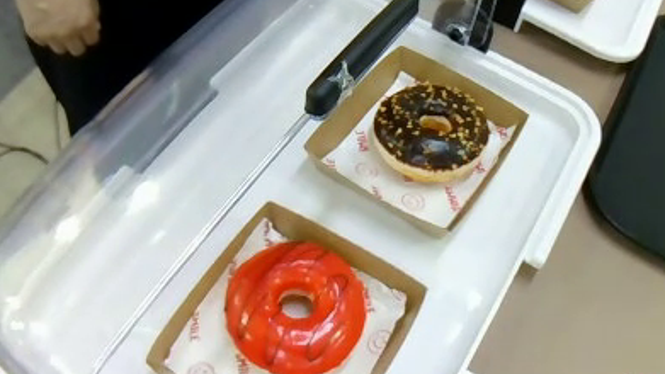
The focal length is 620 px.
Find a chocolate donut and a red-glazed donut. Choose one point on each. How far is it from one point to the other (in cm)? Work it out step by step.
Chocolate donut: at (429, 124), depth ≈ 48.7 cm
Red-glazed donut: at (289, 345), depth ≈ 36.8 cm
Difference across the image ≈ 17.7 cm
Depth difference = 48.7 - 36.8 = 11.9 cm
Total distance = √(difference across the image² + depth difference²) = √(17.7² + 11.9²) = 21.3 cm
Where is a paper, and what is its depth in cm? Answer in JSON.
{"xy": [358, 162], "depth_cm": 48.7}
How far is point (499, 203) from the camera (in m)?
0.49
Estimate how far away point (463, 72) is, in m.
0.55
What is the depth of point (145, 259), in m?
0.42
